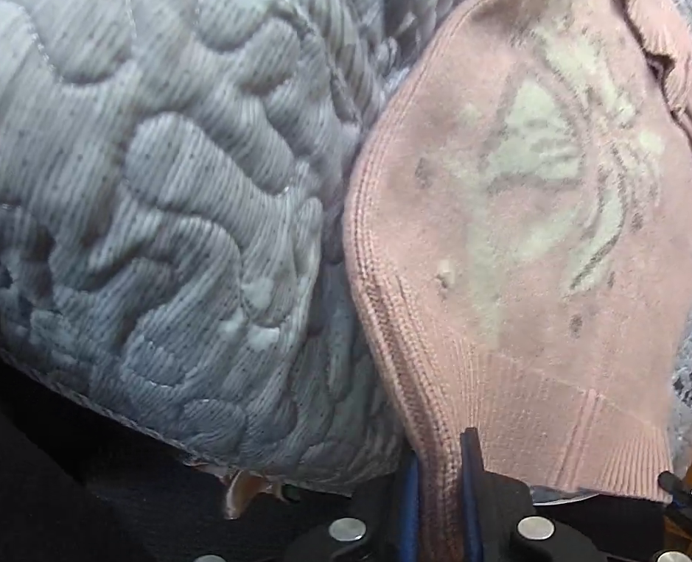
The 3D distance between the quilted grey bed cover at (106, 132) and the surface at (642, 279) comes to 354mm.
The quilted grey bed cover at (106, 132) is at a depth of 79mm.
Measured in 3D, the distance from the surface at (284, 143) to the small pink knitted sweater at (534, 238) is 138mm.
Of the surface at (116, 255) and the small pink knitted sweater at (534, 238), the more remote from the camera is the small pink knitted sweater at (534, 238).
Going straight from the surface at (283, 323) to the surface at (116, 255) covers 51mm.
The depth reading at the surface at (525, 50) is 184mm.
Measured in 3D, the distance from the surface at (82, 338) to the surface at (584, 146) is 249mm.
